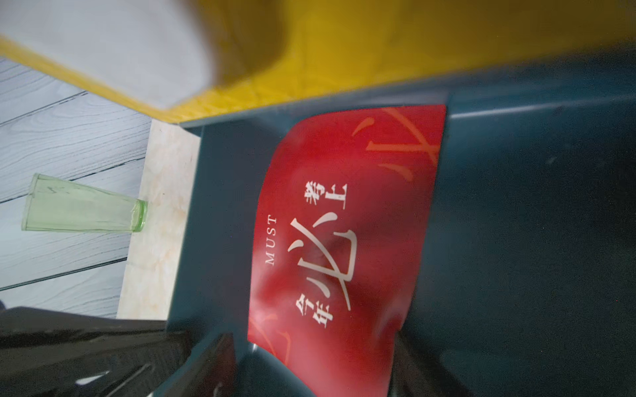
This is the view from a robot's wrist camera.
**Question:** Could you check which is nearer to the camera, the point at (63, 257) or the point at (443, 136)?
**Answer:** the point at (443, 136)

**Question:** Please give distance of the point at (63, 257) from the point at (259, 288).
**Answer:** about 22.6 in

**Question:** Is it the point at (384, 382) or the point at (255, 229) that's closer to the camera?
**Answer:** the point at (384, 382)

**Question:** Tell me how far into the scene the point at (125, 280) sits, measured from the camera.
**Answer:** about 17.3 in

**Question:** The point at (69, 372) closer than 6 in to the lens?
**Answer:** yes

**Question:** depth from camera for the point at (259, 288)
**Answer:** about 4.6 in

